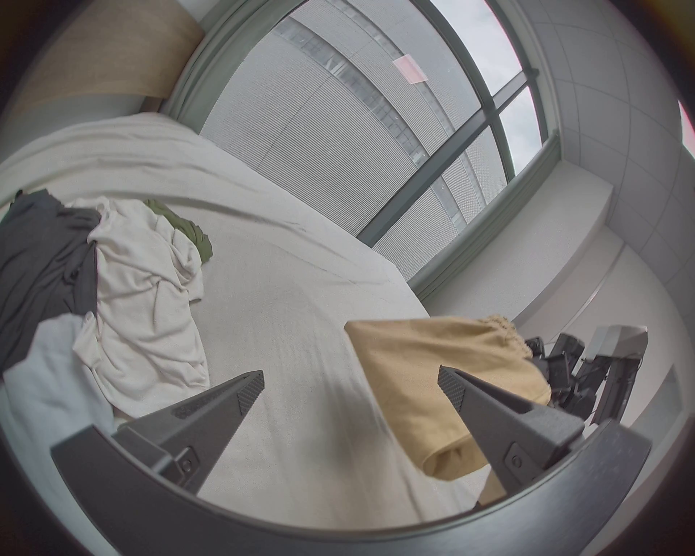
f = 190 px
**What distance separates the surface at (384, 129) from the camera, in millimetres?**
1025 millimetres

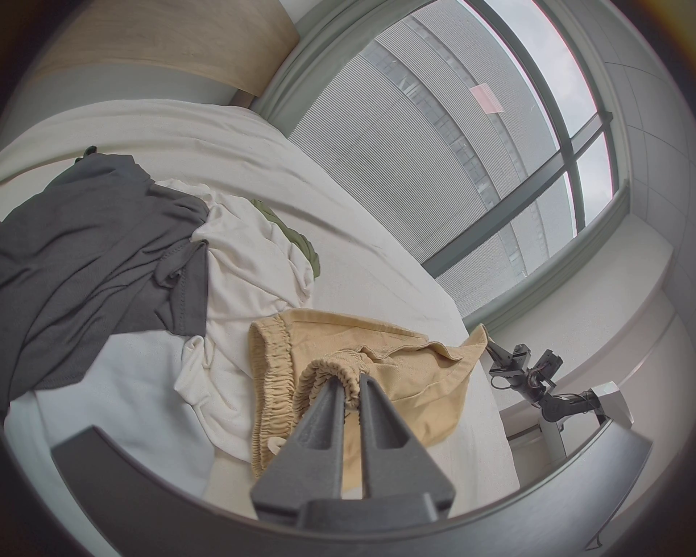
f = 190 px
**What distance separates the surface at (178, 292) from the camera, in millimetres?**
123 millimetres

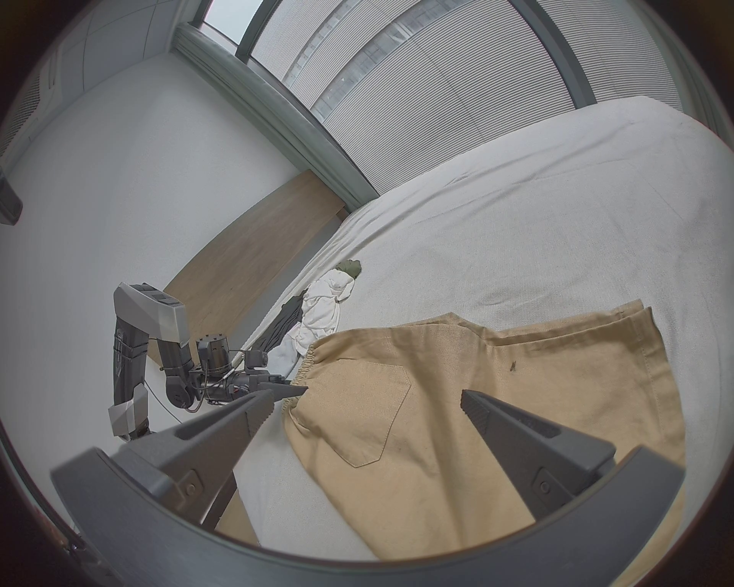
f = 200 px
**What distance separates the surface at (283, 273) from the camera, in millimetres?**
1088 millimetres

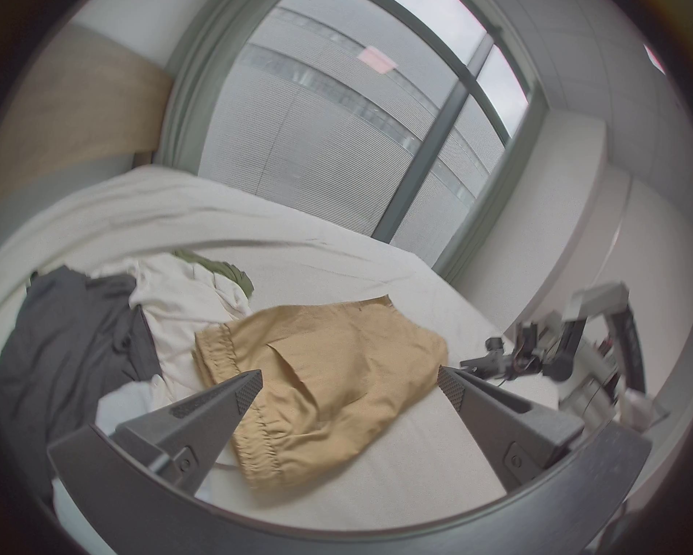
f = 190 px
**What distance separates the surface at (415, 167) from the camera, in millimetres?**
1251 millimetres

